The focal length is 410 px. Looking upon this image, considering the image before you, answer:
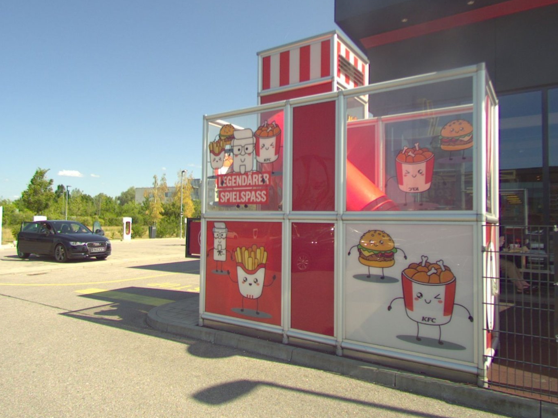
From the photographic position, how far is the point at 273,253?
14.4ft

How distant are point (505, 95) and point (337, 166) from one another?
1732 mm

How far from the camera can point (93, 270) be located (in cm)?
1139

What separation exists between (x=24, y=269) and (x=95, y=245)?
2746 millimetres

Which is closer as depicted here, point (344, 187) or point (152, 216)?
point (344, 187)

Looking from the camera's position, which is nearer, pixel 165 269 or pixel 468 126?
pixel 468 126

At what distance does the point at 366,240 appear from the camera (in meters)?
3.94

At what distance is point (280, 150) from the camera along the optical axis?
4.47 m

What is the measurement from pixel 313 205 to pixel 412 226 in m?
0.98

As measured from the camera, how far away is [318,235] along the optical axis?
417cm

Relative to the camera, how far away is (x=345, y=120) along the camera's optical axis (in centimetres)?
401

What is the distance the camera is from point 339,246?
4007 millimetres

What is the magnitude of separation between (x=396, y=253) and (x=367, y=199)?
66 cm

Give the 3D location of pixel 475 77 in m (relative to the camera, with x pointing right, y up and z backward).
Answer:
(1.59, 1.04, -3.46)

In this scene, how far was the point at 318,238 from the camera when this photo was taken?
418 cm

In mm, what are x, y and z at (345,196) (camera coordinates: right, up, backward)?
(628, 115, -4000)

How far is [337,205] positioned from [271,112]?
1.67 meters

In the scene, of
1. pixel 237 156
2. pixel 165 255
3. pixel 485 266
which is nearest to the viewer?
pixel 485 266

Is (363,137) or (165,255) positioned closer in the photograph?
(363,137)

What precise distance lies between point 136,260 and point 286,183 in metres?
10.9

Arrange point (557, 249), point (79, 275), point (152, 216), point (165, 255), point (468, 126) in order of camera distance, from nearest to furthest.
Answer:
point (557, 249) < point (468, 126) < point (79, 275) < point (165, 255) < point (152, 216)

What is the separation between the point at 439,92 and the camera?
145 inches

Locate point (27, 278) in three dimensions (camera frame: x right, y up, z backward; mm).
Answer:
(-6241, -1682, -9618)
